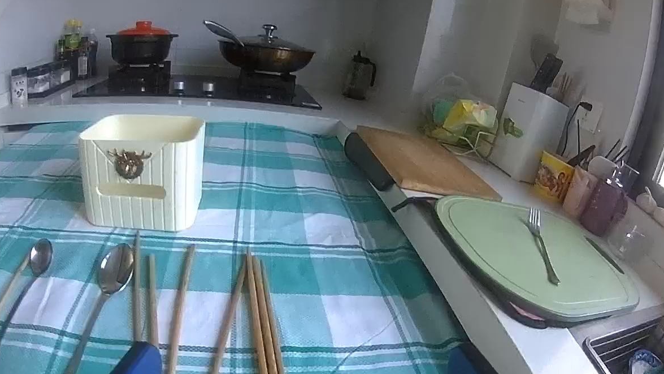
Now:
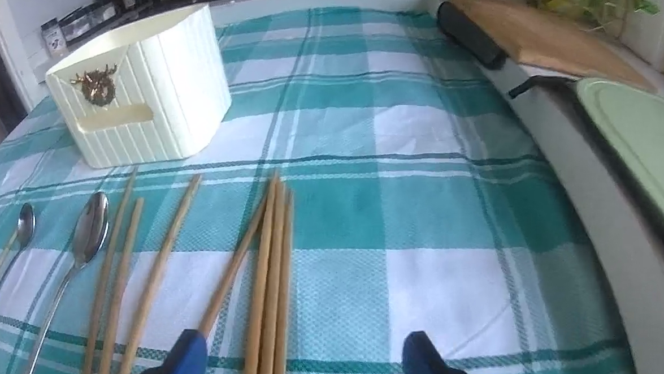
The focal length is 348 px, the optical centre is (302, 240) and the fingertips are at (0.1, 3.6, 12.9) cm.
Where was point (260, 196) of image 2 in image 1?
[240, 262]
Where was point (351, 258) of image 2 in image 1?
[303, 299]
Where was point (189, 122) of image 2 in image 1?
[186, 207]
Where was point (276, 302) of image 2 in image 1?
[267, 319]
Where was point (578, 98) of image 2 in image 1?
[436, 211]
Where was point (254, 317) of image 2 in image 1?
[255, 327]
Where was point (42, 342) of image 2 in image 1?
[86, 344]
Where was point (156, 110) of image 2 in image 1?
[169, 193]
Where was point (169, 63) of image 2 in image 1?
[187, 161]
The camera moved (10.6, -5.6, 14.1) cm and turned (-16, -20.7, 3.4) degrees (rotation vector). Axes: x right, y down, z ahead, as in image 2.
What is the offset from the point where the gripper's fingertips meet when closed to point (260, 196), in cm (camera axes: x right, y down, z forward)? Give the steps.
In image 1: (240, 262)
Lens distortion: small
Corrected for the turn = (240, 262) rotated by (16, 20.7, -3.4) degrees = (366, 162)
Shift in x = 366 - 260 = 106 px
Pixels from centre = 366 - 302 = 64 px
Depth = (focal length * move right - pixels from centre * move ahead) / shift = (348 * 10.6 - 64 * 14.1) / 106 = (3688.8 - 902.4) / 106 = 2786.4 / 106 = 26.3 cm
Right of the camera = (x - centre x) * depth / focal length = (260 - 302) * 26.3 / 348 = -3.2 cm
Down from the camera = (y - centre y) * depth / focal length = (196 - 240) * 26.3 / 348 = -3.3 cm
From the fingertips = (right, down, depth) - fingertips = (-3.2, -3.3, 26.3) - (0.1, 3.6, 12.9) = (-3.3, -6.9, 13.4) cm
Between the fingers? no
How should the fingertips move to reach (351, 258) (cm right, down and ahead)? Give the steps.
In image 1: (303, 299)
Lens distortion: small
Corrected for the turn = (303, 299) rotated by (16, 20.7, -3.4) degrees = (436, 197)
Shift in x = 436 - 351 = 85 px
Pixels from centre = 436 - 302 = 134 px
Depth = (focal length * move right - pixels from centre * move ahead) / shift = (348 * 10.6 - 134 * 14.1) / 85 = (3688.8 - 1889.4) / 85 = 1799.4 / 85 = 21.2 cm
Right of the camera = (x - centre x) * depth / focal length = (351 - 302) * 21.2 / 348 = 3.0 cm
Down from the camera = (y - centre y) * depth / focal length = (258 - 240) * 21.2 / 348 = 1.1 cm
From the fingertips = (right, down, depth) - fingertips = (3.0, 1.1, 21.2) - (0.1, 3.6, 12.9) = (2.9, -2.5, 8.3) cm
Between the fingers? no
